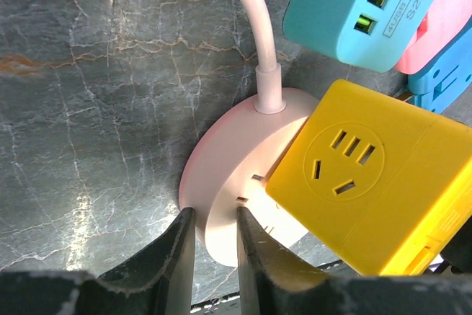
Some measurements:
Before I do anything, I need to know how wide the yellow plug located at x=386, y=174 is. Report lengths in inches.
2.8 in
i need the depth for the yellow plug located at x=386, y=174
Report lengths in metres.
0.106 m
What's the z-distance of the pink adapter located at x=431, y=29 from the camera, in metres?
0.164 m
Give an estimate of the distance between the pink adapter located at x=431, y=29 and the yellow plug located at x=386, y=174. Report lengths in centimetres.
11.2 cm
